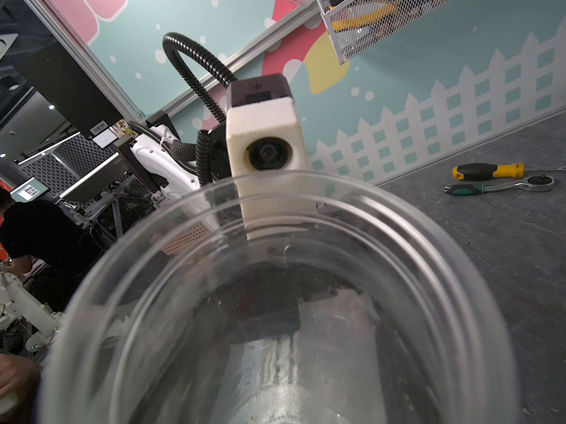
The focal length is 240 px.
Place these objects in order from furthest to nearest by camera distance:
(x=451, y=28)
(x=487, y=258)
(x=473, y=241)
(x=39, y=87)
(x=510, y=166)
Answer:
(x=39, y=87), (x=451, y=28), (x=510, y=166), (x=473, y=241), (x=487, y=258)

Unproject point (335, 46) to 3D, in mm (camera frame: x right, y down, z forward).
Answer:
(91, -270, 408)

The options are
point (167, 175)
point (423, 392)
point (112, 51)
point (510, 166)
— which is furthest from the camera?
point (112, 51)

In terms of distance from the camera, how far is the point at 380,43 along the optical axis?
1.713ft

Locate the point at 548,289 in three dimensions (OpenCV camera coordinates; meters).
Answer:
(0.355, 0.097, 0.321)

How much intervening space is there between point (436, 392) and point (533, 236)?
46.8 cm

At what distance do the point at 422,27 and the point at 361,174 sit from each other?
34.5 centimetres

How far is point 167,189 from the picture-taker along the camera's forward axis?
415mm

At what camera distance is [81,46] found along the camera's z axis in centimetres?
55.6

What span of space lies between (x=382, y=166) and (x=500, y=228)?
0.334 m

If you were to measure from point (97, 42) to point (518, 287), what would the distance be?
942mm

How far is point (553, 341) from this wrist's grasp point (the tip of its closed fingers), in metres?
0.387

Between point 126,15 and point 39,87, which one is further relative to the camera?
point 39,87

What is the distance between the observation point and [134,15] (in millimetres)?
523

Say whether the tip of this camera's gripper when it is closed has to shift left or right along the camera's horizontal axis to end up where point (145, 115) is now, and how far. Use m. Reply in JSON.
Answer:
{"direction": "left", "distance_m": 0.384}

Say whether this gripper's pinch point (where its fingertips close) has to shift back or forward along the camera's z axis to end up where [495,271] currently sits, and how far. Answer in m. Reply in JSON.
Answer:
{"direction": "forward", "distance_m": 0.272}

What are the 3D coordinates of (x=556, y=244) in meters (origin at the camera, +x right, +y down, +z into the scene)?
(0.401, 0.045, 0.350)

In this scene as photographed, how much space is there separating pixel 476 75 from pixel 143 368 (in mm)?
762

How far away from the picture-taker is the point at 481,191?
46.2 centimetres

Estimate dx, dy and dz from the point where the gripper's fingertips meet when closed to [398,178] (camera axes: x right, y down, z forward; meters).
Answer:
(0.298, -0.130, 0.519)

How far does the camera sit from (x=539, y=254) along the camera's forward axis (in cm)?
35.2

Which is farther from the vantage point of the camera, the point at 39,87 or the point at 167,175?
the point at 39,87

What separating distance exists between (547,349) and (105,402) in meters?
0.436

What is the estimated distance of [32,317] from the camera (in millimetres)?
741

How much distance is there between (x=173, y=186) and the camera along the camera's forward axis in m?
0.403

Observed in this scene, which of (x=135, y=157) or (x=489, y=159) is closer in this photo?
(x=135, y=157)

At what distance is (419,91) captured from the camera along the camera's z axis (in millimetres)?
572
